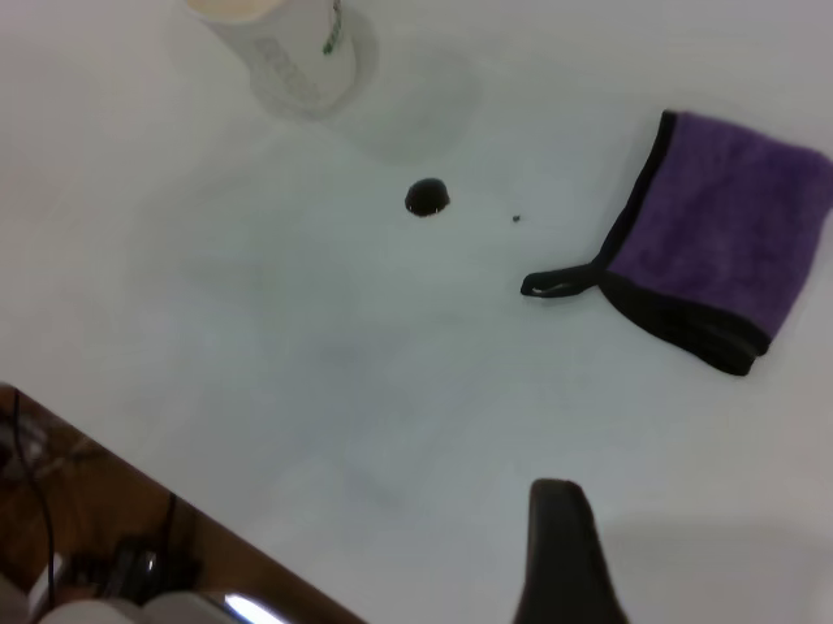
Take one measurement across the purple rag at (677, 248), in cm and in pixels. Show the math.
Real span: about 13.1 cm
Edge pixels: (646, 329), (726, 122)
Span in pixels = sqrt((726 - 646)^2 + (329 - 122)^2) = 222 px
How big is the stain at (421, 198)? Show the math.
Real span: about 2.8 cm
Edge pixels: (405, 204), (447, 190)
Span in pixels = sqrt((447 - 405)^2 + (204 - 190)^2) = 44 px
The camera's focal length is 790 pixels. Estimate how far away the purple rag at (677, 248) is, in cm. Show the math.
Distance from the camera = focal length * real span / span in pixels = 790 * 13.1 / 222 = 46.6 cm
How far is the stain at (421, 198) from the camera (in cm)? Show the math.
Distance from the camera = focal length * real span / span in pixels = 790 * 2.8 / 44 = 50.3 cm
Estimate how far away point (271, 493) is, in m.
0.463
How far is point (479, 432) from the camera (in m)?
0.447
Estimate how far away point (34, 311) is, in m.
0.536
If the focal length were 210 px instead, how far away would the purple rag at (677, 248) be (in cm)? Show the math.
Distance from the camera = focal length * real span / span in pixels = 210 * 13.1 / 222 = 12.4 cm
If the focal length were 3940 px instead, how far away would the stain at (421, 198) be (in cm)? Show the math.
Distance from the camera = focal length * real span / span in pixels = 3940 * 2.8 / 44 = 250.7 cm
